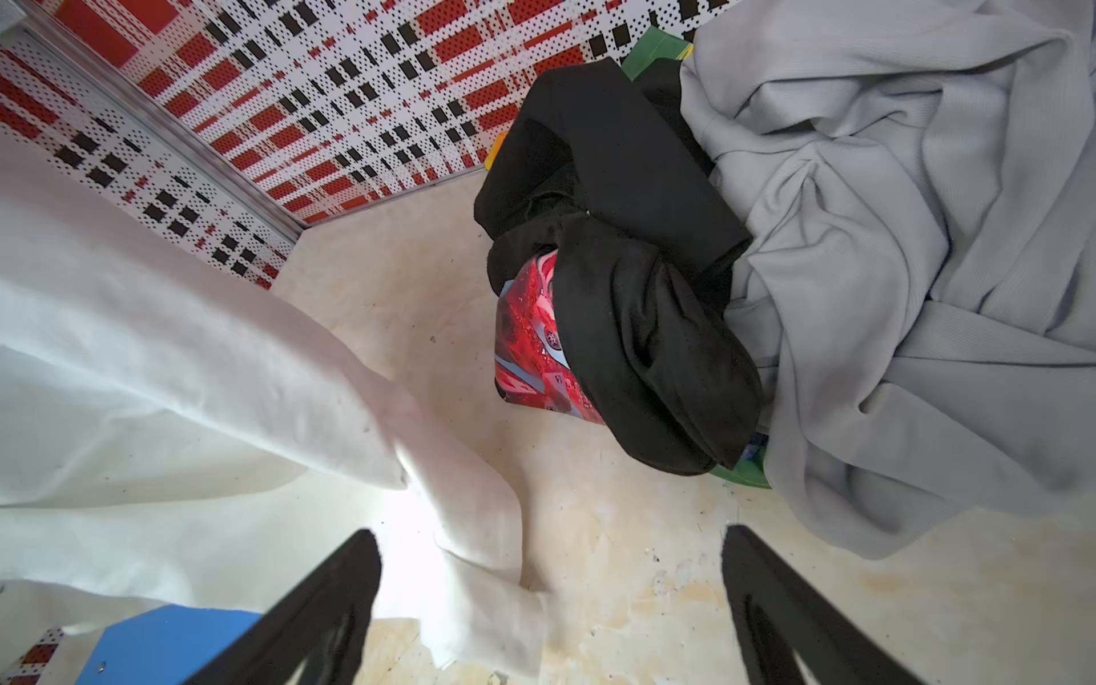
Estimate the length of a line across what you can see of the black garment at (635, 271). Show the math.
Actual size ~ 12.3 cm
Edges: (559, 335), (722, 201)
Size in pixels = sqrt((722 - 559)**2 + (335 - 201)**2) = 211 px
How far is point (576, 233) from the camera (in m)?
0.228
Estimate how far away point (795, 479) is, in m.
0.188
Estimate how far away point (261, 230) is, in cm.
77.3
